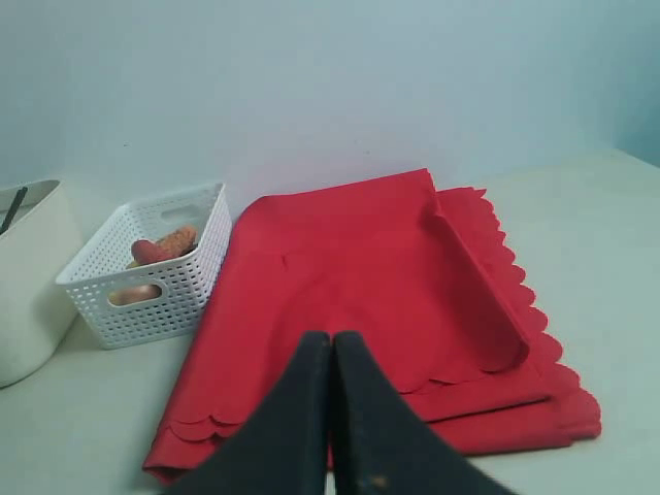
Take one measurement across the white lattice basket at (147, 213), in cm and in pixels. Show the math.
Actual size ≈ 16.6 cm
Edge pixels: (66, 289), (223, 253)
Size in the image = sqrt((223 - 66)^2 + (289 - 253)^2) = 161 px
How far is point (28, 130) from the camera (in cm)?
64.1
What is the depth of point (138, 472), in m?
0.376
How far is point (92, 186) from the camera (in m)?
0.675
